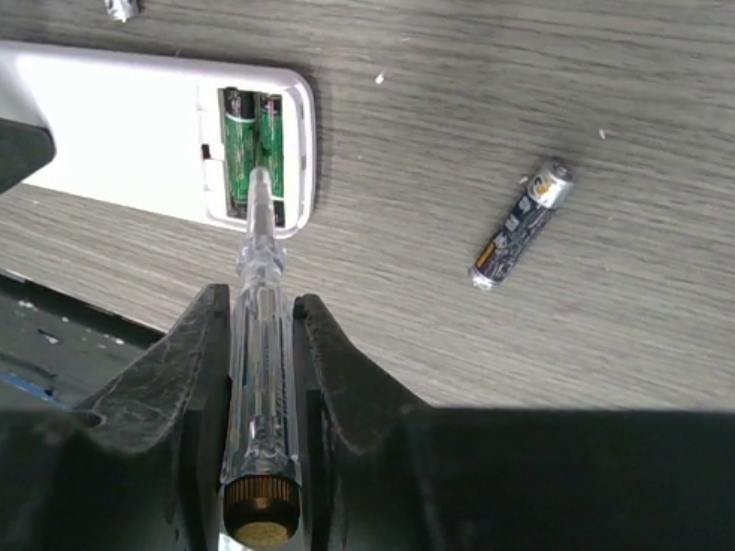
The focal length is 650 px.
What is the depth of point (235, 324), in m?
0.130
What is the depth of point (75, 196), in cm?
27.1
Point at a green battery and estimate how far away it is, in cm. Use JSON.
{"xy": [233, 100], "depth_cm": 19.8}
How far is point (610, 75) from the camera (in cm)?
15.9
